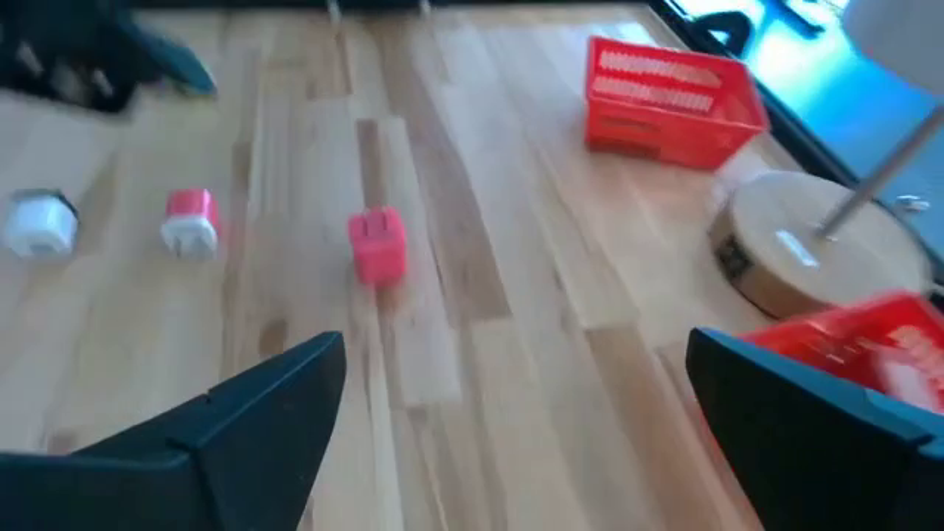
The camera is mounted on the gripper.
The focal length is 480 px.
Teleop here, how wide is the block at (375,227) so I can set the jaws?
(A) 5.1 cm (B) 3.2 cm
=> B
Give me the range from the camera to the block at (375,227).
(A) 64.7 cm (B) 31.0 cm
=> B
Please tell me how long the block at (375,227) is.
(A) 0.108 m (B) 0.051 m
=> B
